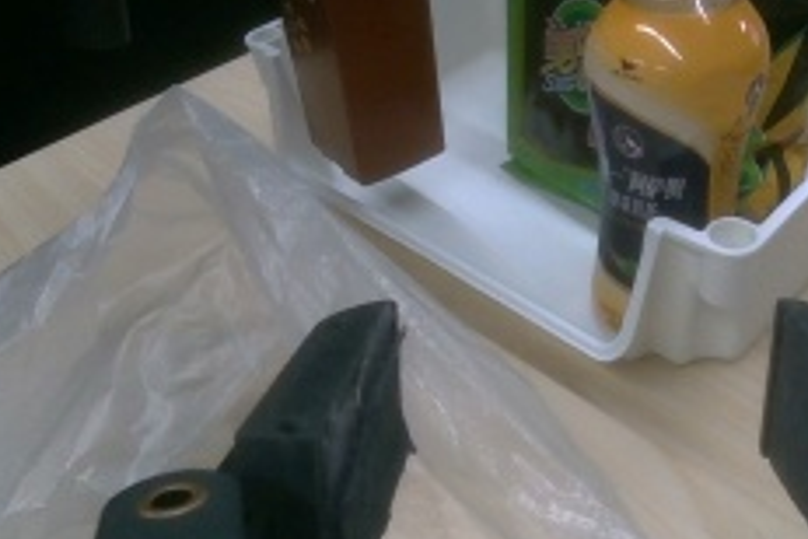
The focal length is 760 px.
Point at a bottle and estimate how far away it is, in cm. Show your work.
Pixel: (680, 40)
Edge pixels: (592, 106), (760, 106)
Size in the image = 760 - 592 = 168 px
Physical size ≈ 5.4 cm
Distance = focal length · physical size / size in the image = 760 · 5.4 / 168 = 24.4 cm
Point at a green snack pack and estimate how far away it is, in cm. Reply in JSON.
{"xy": [547, 64], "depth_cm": 36.4}
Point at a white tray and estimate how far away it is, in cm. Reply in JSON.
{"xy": [498, 232], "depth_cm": 38.4}
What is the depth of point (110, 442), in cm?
22.0
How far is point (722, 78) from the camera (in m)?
0.232
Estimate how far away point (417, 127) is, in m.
0.352
